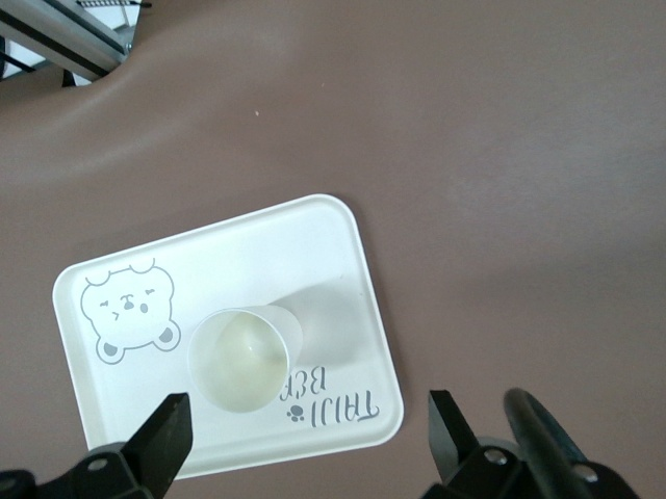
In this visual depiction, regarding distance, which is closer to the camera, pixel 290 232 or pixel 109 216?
pixel 290 232

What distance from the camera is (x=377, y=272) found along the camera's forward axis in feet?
1.150

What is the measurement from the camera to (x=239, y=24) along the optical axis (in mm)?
367

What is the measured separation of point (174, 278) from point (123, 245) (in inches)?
2.48

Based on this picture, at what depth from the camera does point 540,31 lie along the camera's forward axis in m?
0.325

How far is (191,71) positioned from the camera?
375 millimetres

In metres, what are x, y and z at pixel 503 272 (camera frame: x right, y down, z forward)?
(0.139, 0.018, 0.333)

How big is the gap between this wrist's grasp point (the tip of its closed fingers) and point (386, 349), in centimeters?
19.1

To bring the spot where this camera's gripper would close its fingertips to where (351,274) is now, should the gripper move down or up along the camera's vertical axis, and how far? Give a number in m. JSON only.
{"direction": "up", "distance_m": 0.039}

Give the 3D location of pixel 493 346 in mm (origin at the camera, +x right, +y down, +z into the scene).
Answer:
(132, 80, 336)

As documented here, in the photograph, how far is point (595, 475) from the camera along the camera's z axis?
92mm

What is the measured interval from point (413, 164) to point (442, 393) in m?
0.238

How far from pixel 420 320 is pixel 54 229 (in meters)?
0.371

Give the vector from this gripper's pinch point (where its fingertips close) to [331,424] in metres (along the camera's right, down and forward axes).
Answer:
(0.007, 0.095, 0.193)

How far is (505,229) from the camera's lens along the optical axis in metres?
0.332

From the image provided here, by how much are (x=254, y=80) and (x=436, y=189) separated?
0.629ft

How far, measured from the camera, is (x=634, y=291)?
317mm

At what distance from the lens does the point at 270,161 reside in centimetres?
36.4

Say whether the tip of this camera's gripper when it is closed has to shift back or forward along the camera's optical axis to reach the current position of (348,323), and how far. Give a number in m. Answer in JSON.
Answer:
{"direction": "forward", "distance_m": 0.189}

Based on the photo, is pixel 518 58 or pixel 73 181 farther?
pixel 73 181

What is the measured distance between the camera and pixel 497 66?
1.086 feet

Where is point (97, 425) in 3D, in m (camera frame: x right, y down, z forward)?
(-0.236, 0.173, 0.395)

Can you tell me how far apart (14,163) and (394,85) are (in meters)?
0.389

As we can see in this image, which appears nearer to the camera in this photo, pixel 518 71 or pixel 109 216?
pixel 518 71

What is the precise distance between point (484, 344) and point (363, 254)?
0.127m
